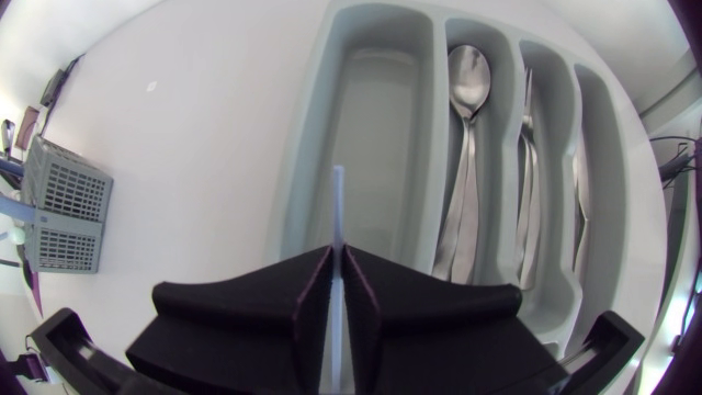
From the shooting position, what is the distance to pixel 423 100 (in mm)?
164

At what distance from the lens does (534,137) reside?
0.167m

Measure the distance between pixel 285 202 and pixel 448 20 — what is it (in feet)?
0.577

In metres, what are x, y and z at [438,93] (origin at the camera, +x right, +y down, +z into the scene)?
(0.059, -0.055, 0.136)

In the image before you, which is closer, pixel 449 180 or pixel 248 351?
pixel 248 351

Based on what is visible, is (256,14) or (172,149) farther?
(256,14)

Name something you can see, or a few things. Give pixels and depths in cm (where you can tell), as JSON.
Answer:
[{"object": "spoon", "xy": [468, 81], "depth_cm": 17.0}, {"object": "thin pale utensil", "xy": [337, 209]}, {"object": "basket", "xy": [66, 209]}]

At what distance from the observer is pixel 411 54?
7.62 inches

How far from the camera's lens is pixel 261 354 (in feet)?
0.118

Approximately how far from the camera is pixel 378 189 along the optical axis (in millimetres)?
182

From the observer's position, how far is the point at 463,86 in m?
0.171

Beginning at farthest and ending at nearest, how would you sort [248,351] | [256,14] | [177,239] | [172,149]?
[256,14], [172,149], [177,239], [248,351]

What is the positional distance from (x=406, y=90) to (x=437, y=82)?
0.203 feet

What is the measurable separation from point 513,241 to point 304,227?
14.7cm

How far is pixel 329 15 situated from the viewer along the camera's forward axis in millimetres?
160

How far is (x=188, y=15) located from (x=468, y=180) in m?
0.465

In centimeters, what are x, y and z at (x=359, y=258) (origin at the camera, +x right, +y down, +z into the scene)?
(0.6, 2.4, 7.8)

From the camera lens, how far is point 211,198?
0.654 feet
